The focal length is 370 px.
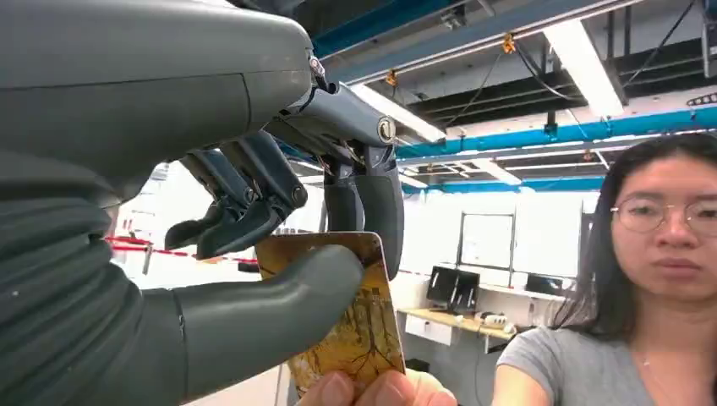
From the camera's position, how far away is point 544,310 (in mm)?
2412

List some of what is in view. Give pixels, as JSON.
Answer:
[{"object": "gold patterned card", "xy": [351, 325]}]
